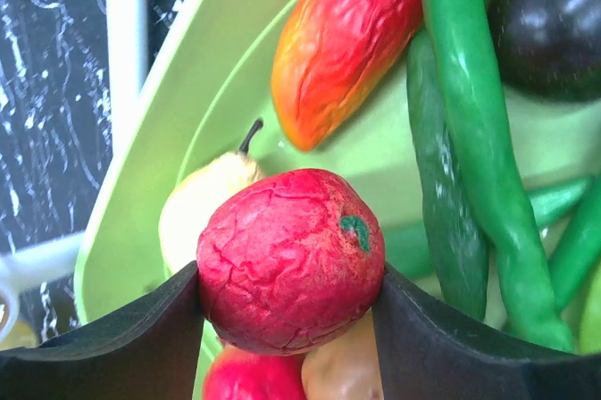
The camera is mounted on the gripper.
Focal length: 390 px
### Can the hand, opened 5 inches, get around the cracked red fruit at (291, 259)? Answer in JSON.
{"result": true}

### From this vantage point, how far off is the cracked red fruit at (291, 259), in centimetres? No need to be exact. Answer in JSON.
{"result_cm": 11}

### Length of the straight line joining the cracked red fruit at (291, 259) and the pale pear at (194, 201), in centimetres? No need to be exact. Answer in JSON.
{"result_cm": 11}

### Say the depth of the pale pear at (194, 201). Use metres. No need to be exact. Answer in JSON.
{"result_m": 0.21}

